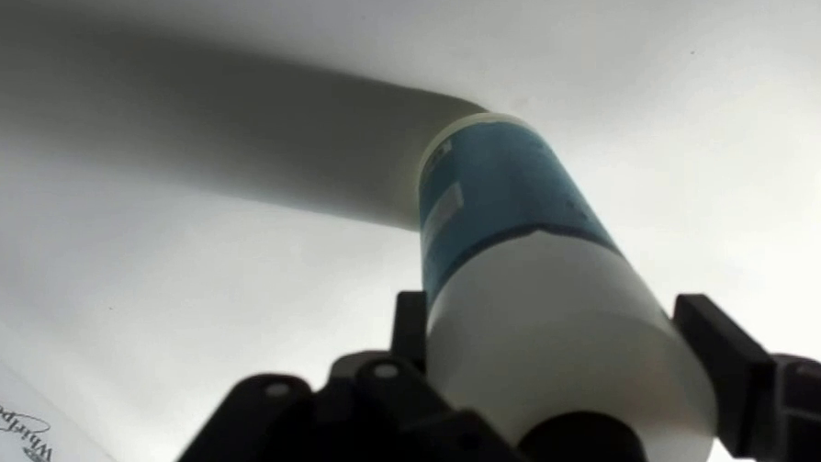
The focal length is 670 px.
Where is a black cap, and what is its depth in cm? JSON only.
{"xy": [584, 444], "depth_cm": 12.5}
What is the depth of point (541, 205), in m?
0.178
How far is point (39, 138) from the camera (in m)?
0.280
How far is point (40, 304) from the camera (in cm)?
30.5
